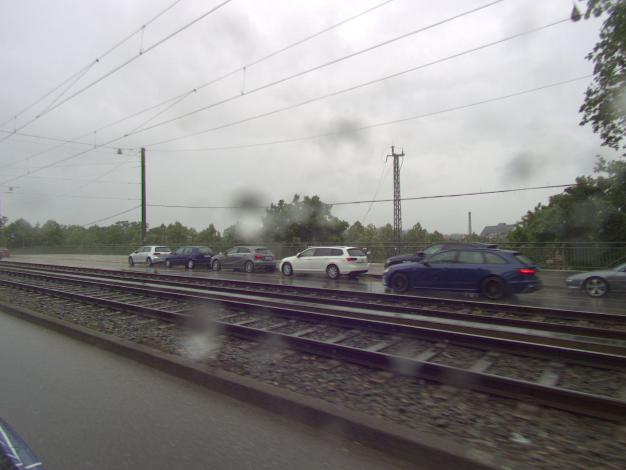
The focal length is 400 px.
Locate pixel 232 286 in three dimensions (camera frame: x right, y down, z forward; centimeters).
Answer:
(-259, 162, 1286)

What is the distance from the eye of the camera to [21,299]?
982 cm

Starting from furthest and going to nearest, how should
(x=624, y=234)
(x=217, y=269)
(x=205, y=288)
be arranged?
1. (x=217, y=269)
2. (x=624, y=234)
3. (x=205, y=288)

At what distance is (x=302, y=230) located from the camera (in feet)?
112

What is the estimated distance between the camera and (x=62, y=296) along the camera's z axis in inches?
393

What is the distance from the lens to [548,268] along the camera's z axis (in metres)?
10.1

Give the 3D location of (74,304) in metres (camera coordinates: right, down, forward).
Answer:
(-5.43, 1.54, 9.09)

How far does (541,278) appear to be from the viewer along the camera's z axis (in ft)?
33.2

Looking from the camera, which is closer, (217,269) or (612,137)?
(612,137)

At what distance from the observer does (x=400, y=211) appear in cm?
4132

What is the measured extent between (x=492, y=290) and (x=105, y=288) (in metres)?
11.2

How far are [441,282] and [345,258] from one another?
20.7ft

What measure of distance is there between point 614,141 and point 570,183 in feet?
6.97

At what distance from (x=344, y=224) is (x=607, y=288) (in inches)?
928

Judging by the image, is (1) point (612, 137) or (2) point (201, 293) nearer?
(2) point (201, 293)

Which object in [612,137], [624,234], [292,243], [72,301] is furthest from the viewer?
[292,243]

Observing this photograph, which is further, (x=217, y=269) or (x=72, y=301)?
(x=217, y=269)

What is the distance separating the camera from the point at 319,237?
118 feet

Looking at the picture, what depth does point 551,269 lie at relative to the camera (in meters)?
10.0

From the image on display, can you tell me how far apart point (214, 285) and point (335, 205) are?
25.9 m

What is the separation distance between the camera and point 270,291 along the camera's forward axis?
11.6m

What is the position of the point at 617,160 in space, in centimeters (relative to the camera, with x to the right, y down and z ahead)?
(1611, -383, 2089)

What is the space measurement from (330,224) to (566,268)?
25.1m
